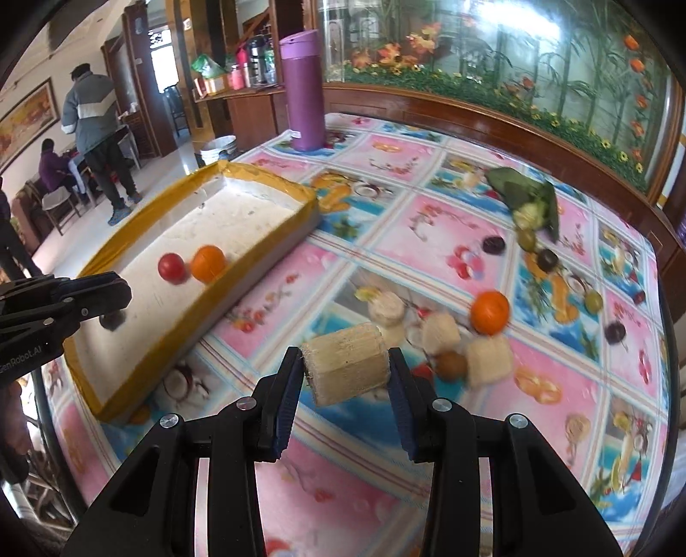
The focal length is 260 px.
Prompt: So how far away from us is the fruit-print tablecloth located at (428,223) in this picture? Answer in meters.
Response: approx. 0.276 meters

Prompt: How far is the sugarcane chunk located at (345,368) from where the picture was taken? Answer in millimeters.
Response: approx. 101 millimeters

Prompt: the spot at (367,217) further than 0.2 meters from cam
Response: yes

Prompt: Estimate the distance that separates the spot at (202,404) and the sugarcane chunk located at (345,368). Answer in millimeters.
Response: approx. 132 millimeters

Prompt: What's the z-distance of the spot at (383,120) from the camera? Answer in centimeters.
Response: approx. 47.0 centimeters

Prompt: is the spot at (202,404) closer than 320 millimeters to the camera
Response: yes

